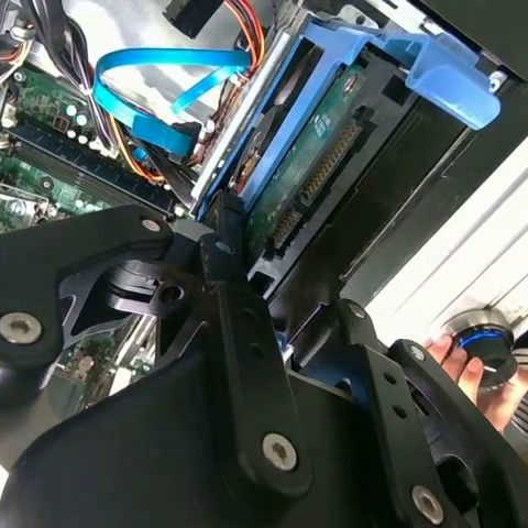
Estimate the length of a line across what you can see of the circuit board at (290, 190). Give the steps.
Physical size ≈ 5.8 cm
Edges: (249, 256), (364, 77)
Apparent size = √((364 - 249)² + (256 - 77)²) = 213 px
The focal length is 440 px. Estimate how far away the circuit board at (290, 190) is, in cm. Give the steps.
Depth = focal length × physical size / apparent size = 440 × 5.8 / 213 = 12.0 cm
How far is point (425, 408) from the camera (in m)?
0.105
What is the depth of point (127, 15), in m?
0.312
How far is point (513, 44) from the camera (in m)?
0.158
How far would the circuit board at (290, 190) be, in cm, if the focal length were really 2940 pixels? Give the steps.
Depth = focal length × physical size / apparent size = 2940 × 5.8 / 213 = 80.1 cm
